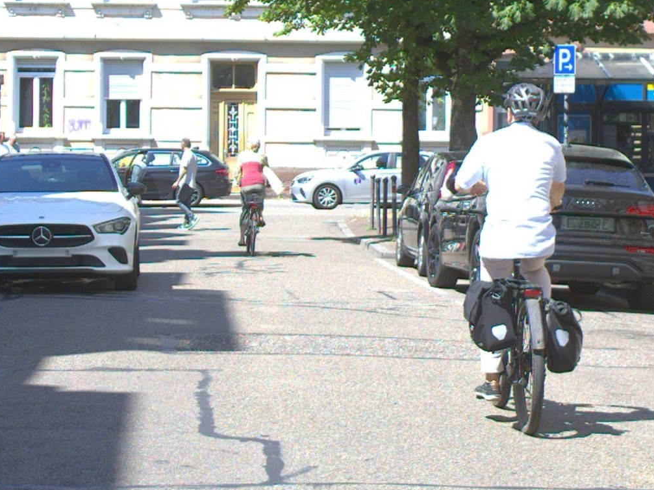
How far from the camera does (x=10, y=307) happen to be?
19.8m

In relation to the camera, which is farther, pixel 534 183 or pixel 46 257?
pixel 46 257

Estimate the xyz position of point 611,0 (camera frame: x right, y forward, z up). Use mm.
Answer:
(3996, 31281, 3420)

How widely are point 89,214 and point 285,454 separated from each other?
11.2m

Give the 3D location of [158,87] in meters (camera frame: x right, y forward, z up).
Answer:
(-4.60, 60.47, 4.26)

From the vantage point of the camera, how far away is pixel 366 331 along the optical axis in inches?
689

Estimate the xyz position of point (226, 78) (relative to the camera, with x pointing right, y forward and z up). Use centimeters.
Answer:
(-271, 6042, 452)

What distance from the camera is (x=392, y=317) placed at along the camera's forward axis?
60.9 ft

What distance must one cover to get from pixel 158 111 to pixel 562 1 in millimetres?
28806

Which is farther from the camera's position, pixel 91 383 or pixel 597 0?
pixel 597 0

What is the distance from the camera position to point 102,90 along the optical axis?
198 feet

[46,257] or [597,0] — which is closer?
[46,257]

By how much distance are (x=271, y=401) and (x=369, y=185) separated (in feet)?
130

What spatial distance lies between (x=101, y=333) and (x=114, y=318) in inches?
48.0

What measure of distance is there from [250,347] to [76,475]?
593 centimetres

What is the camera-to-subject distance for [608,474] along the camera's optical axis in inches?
407

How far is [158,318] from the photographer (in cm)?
1823

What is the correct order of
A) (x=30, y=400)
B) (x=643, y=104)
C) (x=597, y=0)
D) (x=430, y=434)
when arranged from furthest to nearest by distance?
1. (x=643, y=104)
2. (x=597, y=0)
3. (x=30, y=400)
4. (x=430, y=434)

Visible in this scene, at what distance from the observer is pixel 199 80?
6033 cm

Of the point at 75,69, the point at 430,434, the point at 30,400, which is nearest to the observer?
the point at 430,434

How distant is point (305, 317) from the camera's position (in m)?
18.3

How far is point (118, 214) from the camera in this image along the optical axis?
71.7 ft

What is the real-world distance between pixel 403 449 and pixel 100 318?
7602 millimetres
